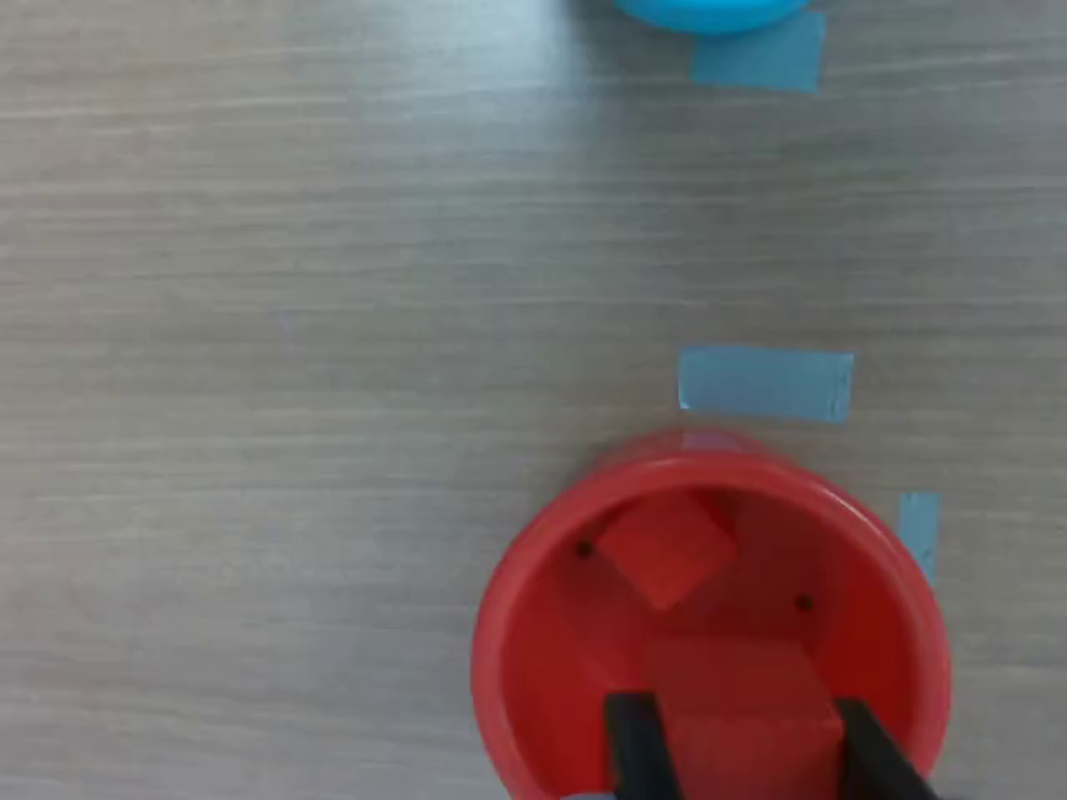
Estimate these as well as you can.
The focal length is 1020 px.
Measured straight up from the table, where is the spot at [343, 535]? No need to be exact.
Approx. 0 in.
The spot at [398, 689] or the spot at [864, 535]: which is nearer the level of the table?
The spot at [398, 689].
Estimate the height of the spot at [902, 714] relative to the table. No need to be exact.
Approx. 3 in.
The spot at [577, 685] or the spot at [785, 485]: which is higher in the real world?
The spot at [785, 485].
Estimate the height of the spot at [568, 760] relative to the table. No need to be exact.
Approx. 2 in.
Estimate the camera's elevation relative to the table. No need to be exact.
Approx. 11 in.
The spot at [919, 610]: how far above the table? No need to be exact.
Approx. 3 in.
